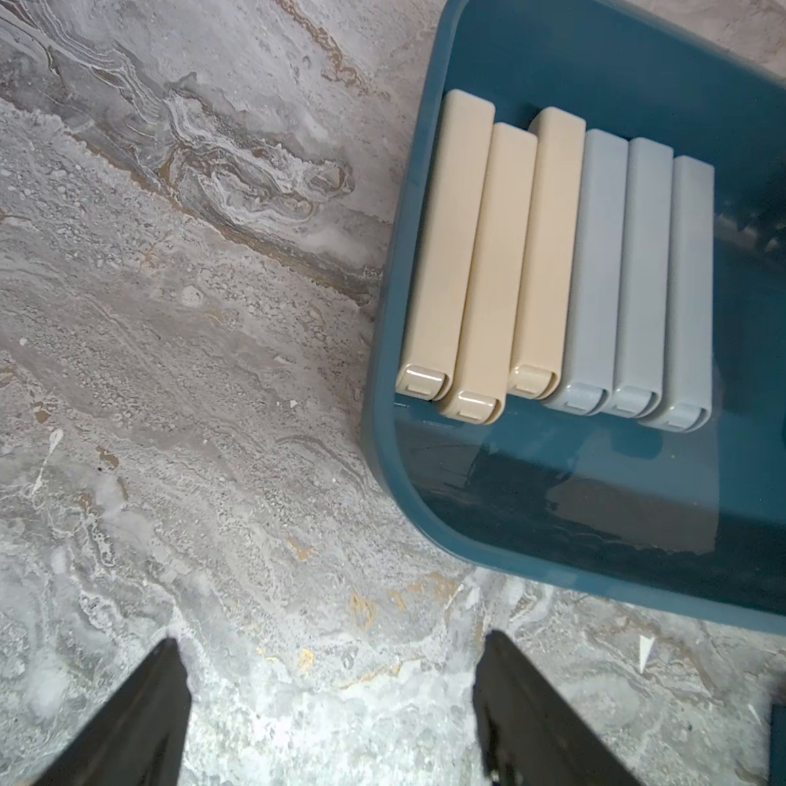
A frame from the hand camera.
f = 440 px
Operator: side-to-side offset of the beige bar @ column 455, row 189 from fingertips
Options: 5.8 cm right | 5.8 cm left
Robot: 5.8 cm right
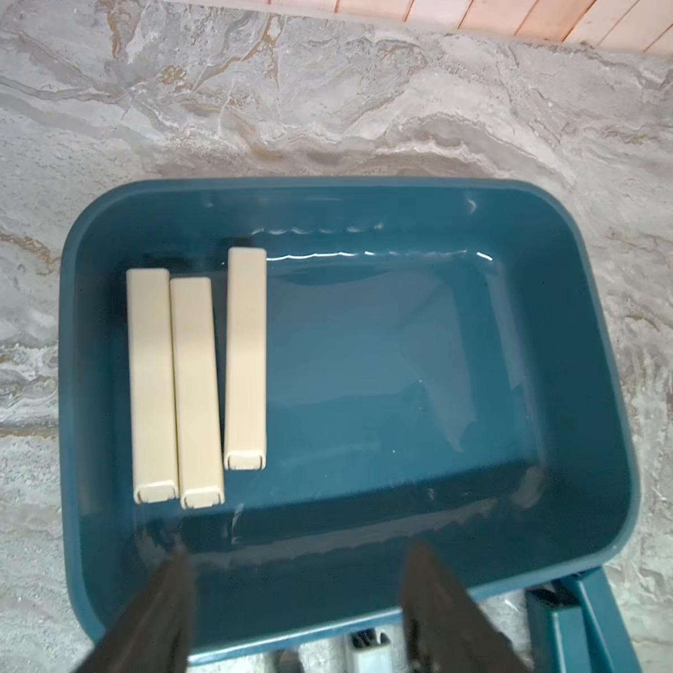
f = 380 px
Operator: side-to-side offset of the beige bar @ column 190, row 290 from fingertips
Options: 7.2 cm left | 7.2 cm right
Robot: 7.2 cm left
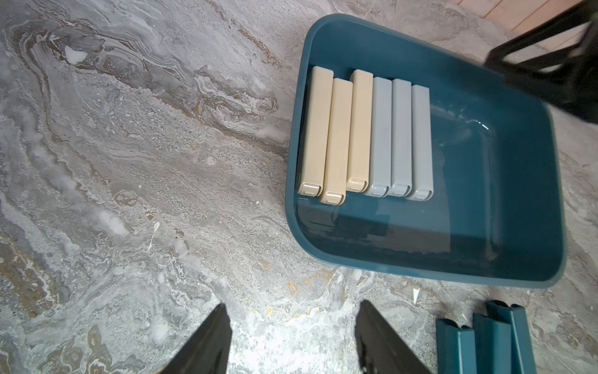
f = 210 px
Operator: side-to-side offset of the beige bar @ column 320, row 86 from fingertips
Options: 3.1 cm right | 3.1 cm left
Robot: 3.1 cm right
